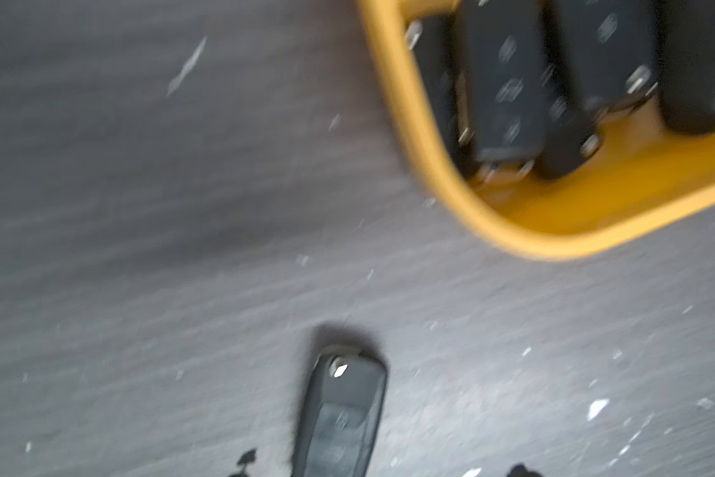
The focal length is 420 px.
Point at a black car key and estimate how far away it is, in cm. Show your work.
Position in the image: (341, 410)
Edges: (299, 425), (375, 439)
Size in pixels = sqrt((375 - 299)^2 + (439 - 425)^2) = 77 px
Actual size ≈ 3.2 cm
Depth = focal length * actual size / size in pixels = 420 * 3.2 / 77 = 17.5 cm
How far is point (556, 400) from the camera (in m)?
0.208
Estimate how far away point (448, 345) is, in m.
0.197
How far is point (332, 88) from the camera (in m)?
0.179
